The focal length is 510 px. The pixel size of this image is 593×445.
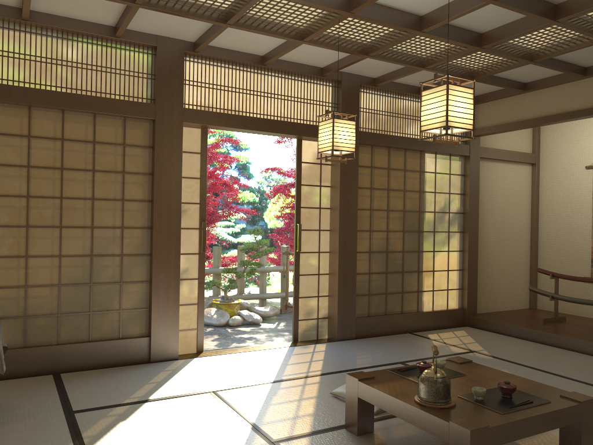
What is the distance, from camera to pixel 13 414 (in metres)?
3.39

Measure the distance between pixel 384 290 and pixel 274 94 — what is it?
8.59ft

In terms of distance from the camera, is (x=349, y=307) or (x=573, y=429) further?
(x=349, y=307)

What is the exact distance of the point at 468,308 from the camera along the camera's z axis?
6723mm

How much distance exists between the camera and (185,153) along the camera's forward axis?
199 inches

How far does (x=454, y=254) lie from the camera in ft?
22.0

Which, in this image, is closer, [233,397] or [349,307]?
[233,397]

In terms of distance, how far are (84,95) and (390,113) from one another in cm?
344

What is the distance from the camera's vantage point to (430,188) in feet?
21.3

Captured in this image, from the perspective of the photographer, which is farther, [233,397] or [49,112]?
[49,112]

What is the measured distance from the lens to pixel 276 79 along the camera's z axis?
5406 mm

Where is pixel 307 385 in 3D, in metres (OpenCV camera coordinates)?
(0.09, 1.30, 4.12)

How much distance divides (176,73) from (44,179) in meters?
1.51

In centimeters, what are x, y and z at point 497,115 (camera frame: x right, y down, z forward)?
(252, -135, 644)

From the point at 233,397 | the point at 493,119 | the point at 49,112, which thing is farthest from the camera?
the point at 493,119

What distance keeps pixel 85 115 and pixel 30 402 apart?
7.76 ft

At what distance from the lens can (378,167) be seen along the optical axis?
239 inches

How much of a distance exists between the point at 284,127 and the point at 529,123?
2.92 metres

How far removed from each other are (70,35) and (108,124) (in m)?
0.80

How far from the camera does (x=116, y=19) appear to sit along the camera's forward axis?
4.35 m

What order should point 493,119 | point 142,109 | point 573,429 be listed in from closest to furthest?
1. point 573,429
2. point 142,109
3. point 493,119

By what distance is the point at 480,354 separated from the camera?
5.20m

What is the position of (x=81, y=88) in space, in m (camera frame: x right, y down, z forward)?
(-1.87, -1.17, 4.46)
